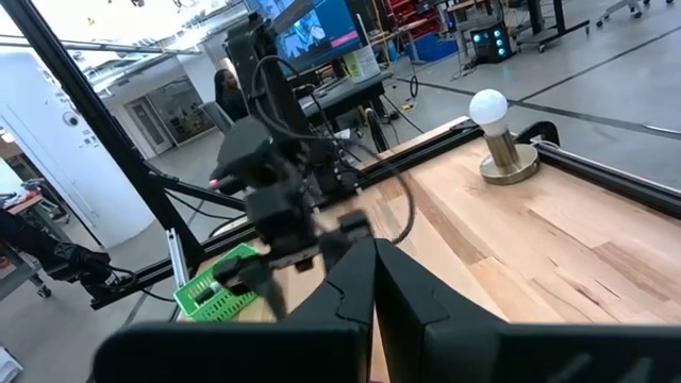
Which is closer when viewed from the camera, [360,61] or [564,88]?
[360,61]

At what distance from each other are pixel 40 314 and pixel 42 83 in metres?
2.324

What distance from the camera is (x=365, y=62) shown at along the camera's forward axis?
120.2 cm

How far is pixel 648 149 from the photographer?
1.866 m

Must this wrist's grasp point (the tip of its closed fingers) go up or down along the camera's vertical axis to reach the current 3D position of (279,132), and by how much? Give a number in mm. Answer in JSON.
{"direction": "up", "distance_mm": 101}

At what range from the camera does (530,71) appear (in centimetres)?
370.7

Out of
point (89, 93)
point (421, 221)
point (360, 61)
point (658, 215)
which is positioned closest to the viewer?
point (658, 215)

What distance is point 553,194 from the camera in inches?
20.14

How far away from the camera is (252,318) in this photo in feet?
1.810

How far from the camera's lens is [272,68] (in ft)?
2.024

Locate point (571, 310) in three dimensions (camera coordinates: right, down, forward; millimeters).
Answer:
(234, 119, 345)

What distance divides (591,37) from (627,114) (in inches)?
85.75

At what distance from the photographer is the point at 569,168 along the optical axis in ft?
1.767

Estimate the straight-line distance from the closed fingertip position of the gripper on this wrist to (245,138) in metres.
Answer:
0.312

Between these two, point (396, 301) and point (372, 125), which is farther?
point (372, 125)

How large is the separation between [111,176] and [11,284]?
132.6 cm

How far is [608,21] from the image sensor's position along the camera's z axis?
13.147 feet

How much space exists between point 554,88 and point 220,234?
3280mm

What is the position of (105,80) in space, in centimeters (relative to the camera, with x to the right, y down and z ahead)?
(-318.1, -151.5, 461.1)

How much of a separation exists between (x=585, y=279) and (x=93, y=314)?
3.629 meters

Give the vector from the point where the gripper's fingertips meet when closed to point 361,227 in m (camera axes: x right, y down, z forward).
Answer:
(0.011, 0.019, 0.262)

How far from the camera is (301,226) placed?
37.9 centimetres

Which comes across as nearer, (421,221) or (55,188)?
(421,221)

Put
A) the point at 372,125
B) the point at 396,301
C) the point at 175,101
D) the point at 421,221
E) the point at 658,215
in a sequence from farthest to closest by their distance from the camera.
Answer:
1. the point at 175,101
2. the point at 372,125
3. the point at 421,221
4. the point at 658,215
5. the point at 396,301

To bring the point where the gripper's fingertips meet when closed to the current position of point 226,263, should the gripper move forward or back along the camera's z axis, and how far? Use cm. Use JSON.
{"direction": "forward", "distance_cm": 27.2}

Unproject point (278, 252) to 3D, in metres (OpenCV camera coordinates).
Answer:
(-0.070, 0.067, 0.383)

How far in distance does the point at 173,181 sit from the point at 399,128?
120.17 inches
